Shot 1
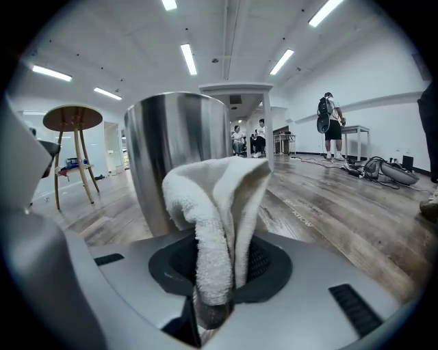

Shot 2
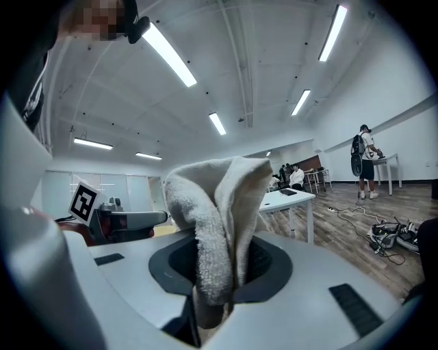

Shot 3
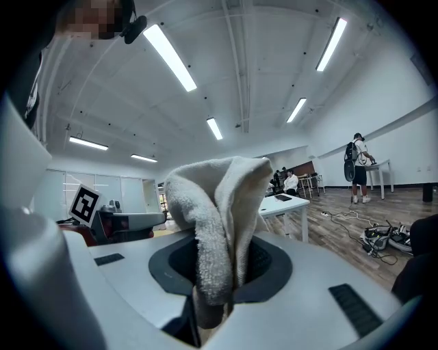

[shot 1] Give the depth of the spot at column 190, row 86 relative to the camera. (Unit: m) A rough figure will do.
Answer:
3.4
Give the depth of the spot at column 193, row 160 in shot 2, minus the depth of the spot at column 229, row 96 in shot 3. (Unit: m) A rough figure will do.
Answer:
2.5
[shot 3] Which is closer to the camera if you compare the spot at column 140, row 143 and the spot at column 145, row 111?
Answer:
spot at column 145, row 111
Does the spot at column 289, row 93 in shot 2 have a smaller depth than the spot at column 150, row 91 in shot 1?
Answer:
yes
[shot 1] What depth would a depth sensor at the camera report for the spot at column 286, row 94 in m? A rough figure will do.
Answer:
3.5
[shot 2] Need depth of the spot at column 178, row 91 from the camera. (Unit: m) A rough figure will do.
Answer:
2.2
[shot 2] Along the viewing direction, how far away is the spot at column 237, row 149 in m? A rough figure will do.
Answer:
4.5
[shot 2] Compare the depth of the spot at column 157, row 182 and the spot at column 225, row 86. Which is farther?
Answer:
spot at column 157, row 182
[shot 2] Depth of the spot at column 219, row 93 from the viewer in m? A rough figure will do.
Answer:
2.5
